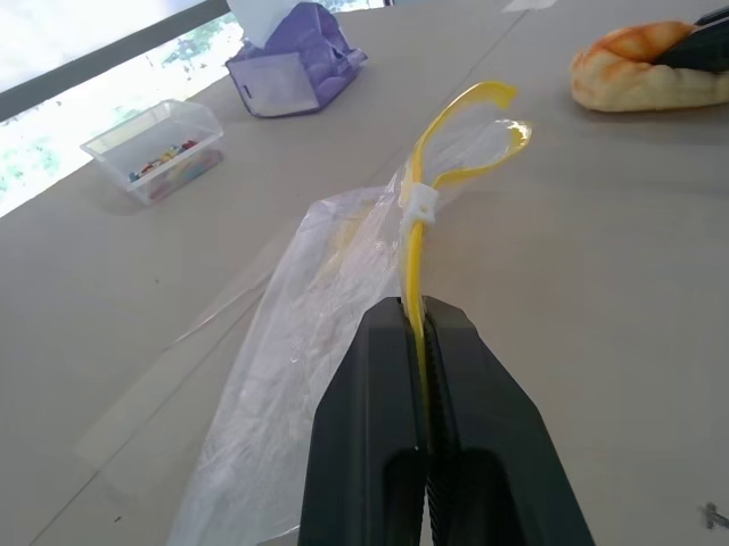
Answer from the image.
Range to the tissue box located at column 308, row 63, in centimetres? Roughly 41.0cm.
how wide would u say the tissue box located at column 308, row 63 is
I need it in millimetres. 79mm or so.
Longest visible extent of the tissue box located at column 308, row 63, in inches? My estimate is 4.9in.
